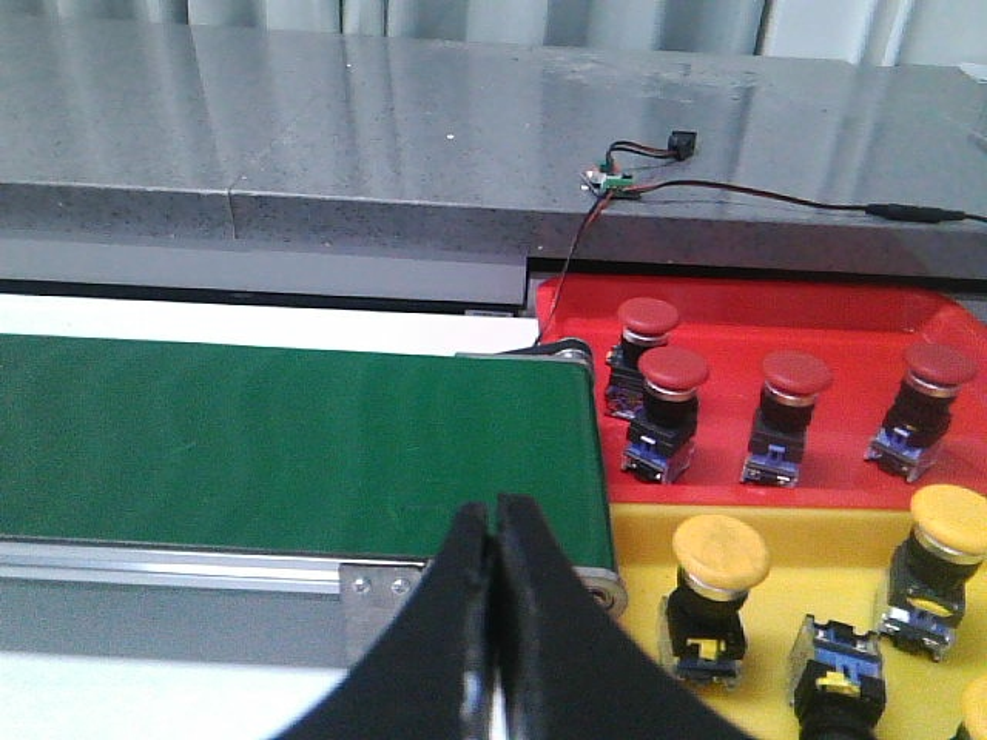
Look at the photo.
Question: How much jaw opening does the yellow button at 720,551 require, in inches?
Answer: ~1.4 in.

